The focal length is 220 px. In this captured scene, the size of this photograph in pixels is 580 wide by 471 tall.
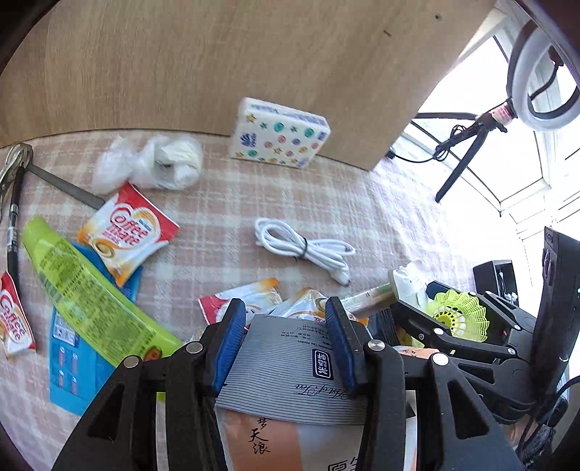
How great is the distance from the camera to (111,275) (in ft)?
0.388

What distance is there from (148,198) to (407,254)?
29.7 centimetres

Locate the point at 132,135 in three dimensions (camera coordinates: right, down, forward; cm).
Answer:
(-15.8, -11.3, 16.7)

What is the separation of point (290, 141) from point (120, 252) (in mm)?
176

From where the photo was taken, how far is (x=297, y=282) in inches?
7.41

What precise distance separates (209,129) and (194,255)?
5.33 inches

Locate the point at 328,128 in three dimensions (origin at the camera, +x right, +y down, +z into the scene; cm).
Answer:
(4.0, -11.4, 19.1)

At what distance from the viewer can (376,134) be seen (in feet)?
0.772

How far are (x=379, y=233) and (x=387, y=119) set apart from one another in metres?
0.141

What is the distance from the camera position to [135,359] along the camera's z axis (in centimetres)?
6.2

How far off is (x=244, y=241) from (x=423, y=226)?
280 mm

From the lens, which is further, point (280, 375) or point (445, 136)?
point (445, 136)

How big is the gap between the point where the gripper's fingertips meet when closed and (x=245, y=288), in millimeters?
46

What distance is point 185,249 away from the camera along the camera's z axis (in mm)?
160

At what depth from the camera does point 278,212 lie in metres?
0.205

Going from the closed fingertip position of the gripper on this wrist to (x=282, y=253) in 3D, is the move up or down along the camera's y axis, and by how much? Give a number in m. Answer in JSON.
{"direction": "up", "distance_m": 0.028}

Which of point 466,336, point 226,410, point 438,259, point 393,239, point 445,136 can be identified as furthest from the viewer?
point 445,136

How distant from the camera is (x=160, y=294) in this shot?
0.463 feet

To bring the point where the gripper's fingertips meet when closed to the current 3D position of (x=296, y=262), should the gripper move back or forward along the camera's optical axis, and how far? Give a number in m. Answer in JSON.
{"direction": "forward", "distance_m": 0.063}

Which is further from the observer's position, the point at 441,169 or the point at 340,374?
the point at 441,169

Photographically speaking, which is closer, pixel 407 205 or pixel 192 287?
pixel 192 287

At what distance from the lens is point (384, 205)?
0.274 meters

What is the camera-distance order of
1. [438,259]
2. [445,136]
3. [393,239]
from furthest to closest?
[445,136]
[438,259]
[393,239]

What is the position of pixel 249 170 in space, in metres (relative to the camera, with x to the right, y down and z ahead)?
(-0.036, -0.074, 0.207)

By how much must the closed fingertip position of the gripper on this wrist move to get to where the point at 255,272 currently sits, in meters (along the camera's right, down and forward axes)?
(-0.025, -0.013, 0.046)

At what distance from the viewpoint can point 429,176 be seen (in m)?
0.384

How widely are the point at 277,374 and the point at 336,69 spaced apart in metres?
0.240
